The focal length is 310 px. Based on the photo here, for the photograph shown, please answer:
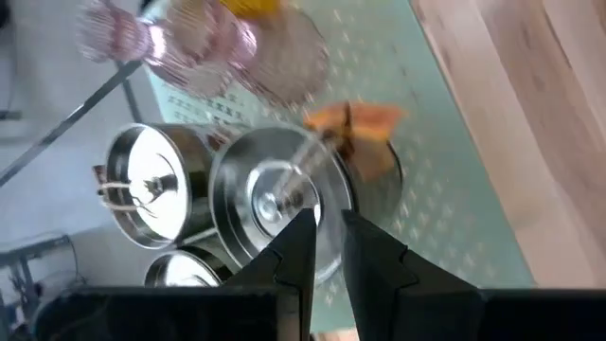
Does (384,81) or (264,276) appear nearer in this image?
(264,276)

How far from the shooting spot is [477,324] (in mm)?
37

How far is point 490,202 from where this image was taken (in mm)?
174

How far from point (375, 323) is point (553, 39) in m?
0.321

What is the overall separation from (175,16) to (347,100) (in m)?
0.113

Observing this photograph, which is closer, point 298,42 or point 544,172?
point 298,42

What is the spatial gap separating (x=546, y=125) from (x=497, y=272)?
7.11 inches

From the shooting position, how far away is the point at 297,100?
227 mm

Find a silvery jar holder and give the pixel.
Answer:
(279, 193)

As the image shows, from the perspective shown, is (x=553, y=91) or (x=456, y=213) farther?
(x=553, y=91)

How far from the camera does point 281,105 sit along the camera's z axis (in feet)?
0.763

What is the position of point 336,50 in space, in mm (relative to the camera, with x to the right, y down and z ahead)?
(21, -83, 208)

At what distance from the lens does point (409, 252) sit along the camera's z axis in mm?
71

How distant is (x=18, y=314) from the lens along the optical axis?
216.6 cm

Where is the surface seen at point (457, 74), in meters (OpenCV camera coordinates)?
(0.154, -0.100, 0.308)

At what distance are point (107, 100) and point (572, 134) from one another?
2.068 meters

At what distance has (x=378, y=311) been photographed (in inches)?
2.86

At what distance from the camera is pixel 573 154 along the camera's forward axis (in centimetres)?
27.1
